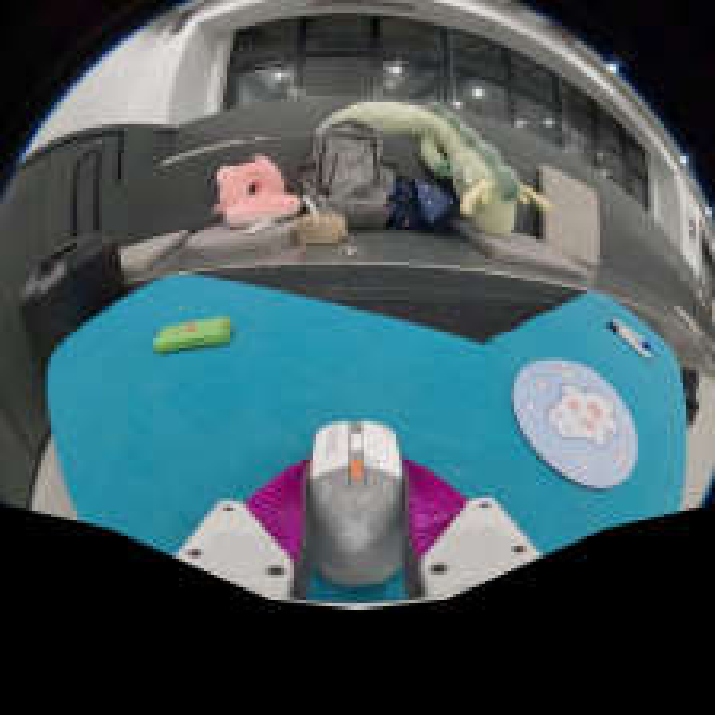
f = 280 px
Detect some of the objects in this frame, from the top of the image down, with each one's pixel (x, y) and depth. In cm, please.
- gray backpack: [346, 173], 82.4 cm
- green dinosaur plush toy: [489, 189], 72.4 cm
- pink neck pillow: [250, 193], 91.3 cm
- dark blue bag: [413, 202], 90.7 cm
- beige pouch: [327, 228], 73.5 cm
- gray seat cushion: [218, 237], 73.3 cm
- gray seat cushion: [521, 250], 77.1 cm
- gray seat cushion: [138, 256], 66.8 cm
- green case: [218, 330], 32.2 cm

